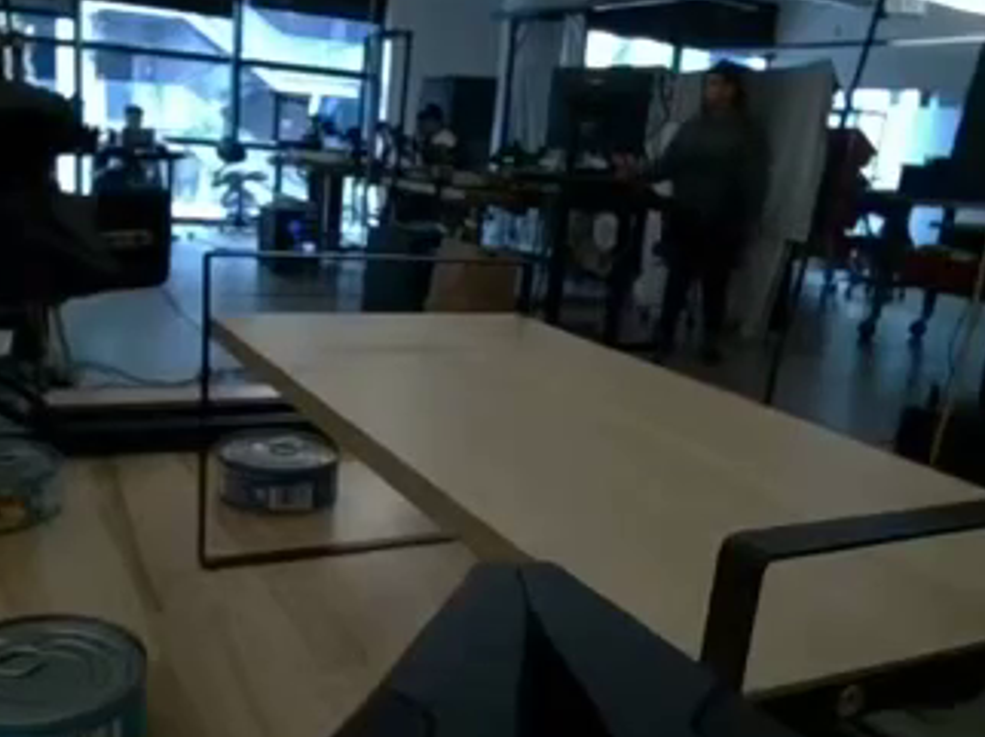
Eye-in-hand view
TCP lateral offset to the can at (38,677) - left by 0.16m
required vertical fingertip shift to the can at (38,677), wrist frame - down by 0.17m
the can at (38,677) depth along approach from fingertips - 0.23m
